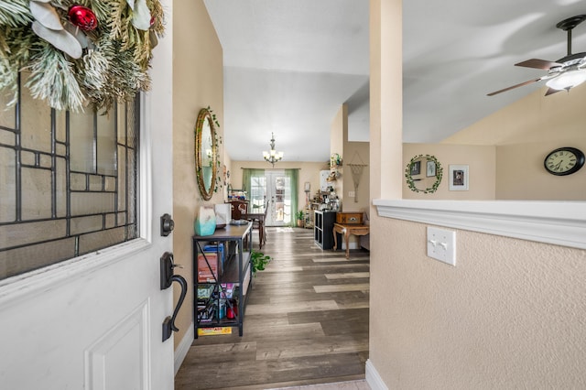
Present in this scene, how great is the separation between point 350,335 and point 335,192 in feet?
10.7

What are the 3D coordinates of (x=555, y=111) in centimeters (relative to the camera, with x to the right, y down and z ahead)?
(441, -141, 349)

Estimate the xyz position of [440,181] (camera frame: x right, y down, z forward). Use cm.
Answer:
(294, -26, 413)

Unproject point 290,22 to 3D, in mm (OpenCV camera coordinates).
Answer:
(-24, -1799, 2162)

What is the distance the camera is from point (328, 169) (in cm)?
649

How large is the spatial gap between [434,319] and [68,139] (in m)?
1.24

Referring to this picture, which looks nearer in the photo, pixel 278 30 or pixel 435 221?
pixel 435 221

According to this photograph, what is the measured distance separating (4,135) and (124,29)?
0.27m

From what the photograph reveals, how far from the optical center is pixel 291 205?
24.7 feet

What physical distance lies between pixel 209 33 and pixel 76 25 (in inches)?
86.2

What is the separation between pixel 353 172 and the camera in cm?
418

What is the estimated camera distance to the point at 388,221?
42.2 inches

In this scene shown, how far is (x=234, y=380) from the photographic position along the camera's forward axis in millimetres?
1247

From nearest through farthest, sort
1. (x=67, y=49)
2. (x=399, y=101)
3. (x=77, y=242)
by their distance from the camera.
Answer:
1. (x=67, y=49)
2. (x=77, y=242)
3. (x=399, y=101)

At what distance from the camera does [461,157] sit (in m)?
4.20

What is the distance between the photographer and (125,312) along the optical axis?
505 millimetres

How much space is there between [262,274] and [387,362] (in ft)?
6.66

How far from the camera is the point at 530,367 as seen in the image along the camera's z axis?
51 centimetres

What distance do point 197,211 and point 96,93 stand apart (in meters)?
1.38

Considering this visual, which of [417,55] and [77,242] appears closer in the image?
[77,242]

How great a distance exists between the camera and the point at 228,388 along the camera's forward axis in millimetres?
1198

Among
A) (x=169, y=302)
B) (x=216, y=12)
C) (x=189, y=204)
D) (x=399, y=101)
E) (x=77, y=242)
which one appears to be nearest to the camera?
(x=77, y=242)
